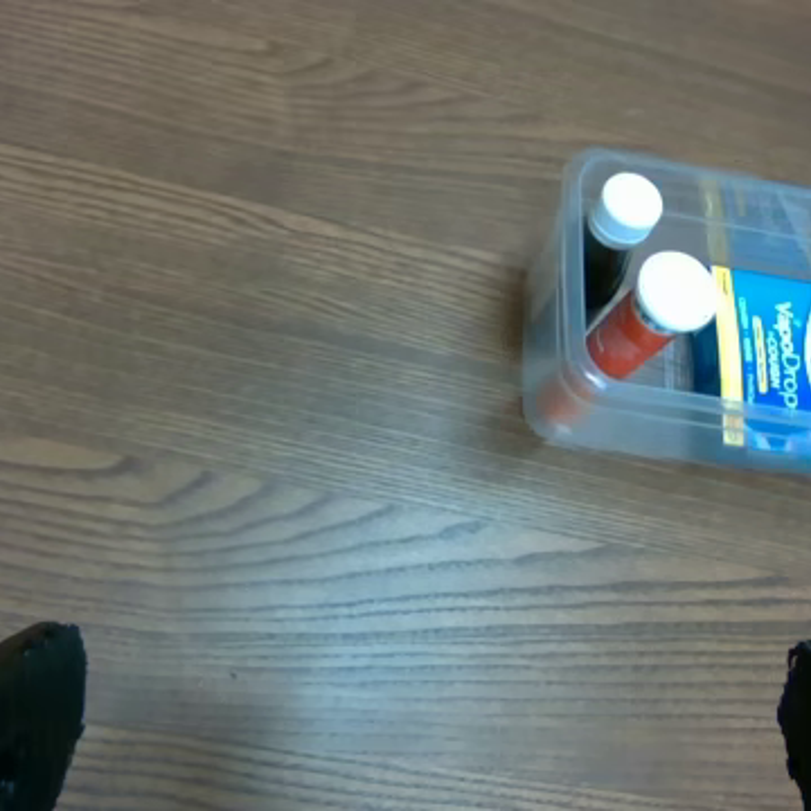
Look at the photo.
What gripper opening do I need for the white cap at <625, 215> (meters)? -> 0.028 m
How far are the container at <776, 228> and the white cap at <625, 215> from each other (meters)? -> 0.127 m
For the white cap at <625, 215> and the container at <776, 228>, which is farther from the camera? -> the container
